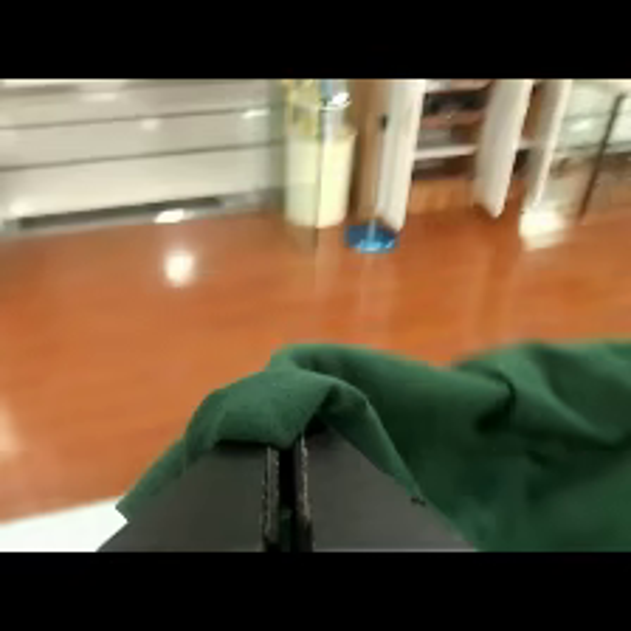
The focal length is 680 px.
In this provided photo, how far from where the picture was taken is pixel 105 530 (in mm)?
833

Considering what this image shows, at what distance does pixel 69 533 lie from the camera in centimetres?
82.8
